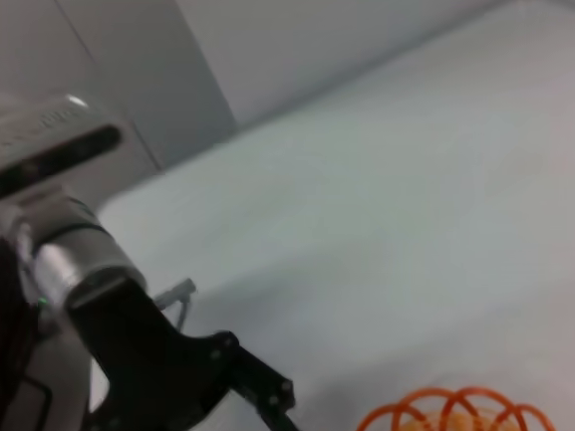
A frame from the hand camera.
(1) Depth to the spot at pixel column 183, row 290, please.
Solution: 53.7 cm
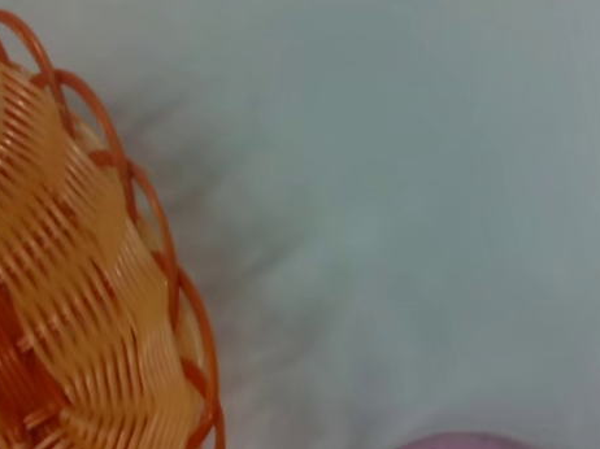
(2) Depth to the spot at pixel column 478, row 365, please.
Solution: 22.3 cm
